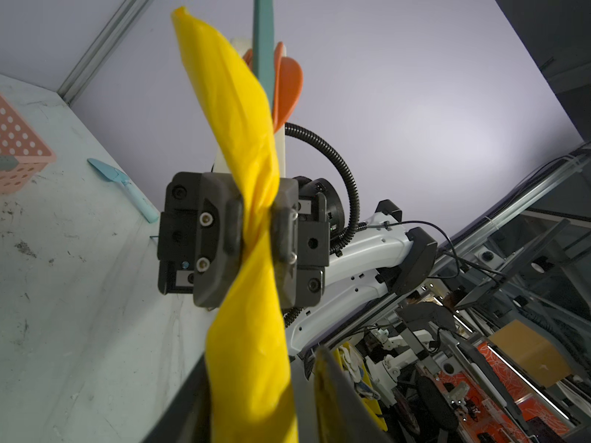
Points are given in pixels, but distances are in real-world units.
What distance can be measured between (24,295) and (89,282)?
0.271ft

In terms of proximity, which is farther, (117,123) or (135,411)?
(117,123)

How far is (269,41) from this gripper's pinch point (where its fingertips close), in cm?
12.6

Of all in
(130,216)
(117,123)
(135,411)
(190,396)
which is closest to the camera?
(190,396)

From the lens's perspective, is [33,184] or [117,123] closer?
[33,184]

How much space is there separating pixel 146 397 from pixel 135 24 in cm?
79.8

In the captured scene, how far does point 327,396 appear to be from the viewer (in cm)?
7.9

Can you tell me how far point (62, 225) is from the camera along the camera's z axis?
37.2 centimetres

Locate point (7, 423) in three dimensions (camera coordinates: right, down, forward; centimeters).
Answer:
(-26.6, 17.5, 20.4)

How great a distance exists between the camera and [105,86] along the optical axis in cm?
63.7

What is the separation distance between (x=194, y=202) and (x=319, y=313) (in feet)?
1.045

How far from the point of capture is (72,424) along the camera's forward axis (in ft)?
0.798

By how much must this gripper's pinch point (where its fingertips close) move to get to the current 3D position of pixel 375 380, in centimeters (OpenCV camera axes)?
(37.1, 63.5, 110.9)

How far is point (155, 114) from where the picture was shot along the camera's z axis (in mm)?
658

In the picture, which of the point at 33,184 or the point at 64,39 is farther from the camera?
the point at 64,39

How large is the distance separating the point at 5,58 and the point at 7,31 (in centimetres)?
5.9

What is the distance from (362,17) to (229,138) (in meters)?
0.732

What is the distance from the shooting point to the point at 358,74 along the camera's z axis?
658 millimetres

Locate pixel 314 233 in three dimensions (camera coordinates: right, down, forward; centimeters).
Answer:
(1.2, 0.7, 17.0)

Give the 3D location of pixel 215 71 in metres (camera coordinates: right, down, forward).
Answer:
(-0.026, -0.045, 0.076)

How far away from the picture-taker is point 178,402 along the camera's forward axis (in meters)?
0.064

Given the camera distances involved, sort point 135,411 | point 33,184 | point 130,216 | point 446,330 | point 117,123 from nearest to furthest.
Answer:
point 135,411, point 33,184, point 130,216, point 117,123, point 446,330

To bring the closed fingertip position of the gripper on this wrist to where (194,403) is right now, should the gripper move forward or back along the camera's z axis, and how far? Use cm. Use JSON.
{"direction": "back", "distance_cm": 2.8}

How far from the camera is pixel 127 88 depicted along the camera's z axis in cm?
64.1

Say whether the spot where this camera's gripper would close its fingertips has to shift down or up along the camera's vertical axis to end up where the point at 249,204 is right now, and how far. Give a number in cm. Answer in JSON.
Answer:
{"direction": "up", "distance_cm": 5.5}

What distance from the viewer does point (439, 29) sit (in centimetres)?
64.1

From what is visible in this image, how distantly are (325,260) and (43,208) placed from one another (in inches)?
18.52
